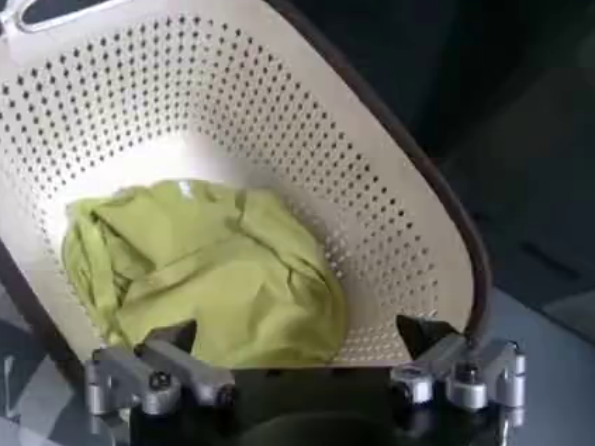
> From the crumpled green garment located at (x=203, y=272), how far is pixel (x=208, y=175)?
The straight-line distance between the crumpled green garment located at (x=203, y=272) and pixel (x=208, y=175) is 5.2 in.
